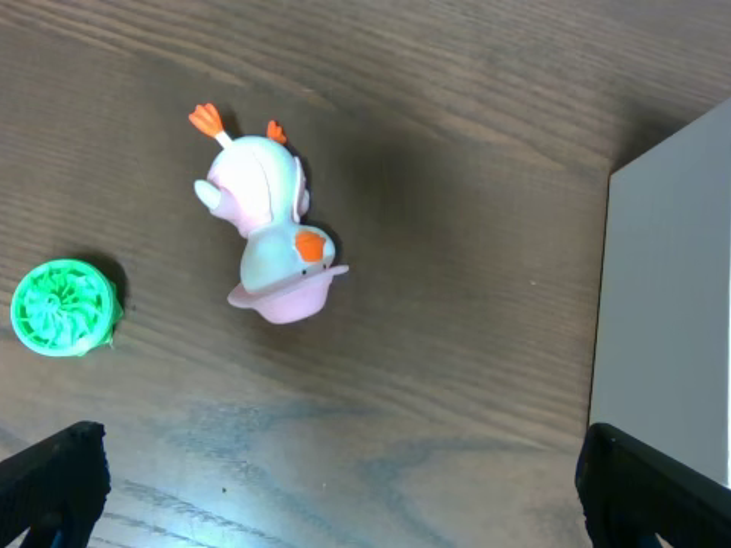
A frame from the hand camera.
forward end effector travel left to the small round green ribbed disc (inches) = 6
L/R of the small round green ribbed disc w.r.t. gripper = left
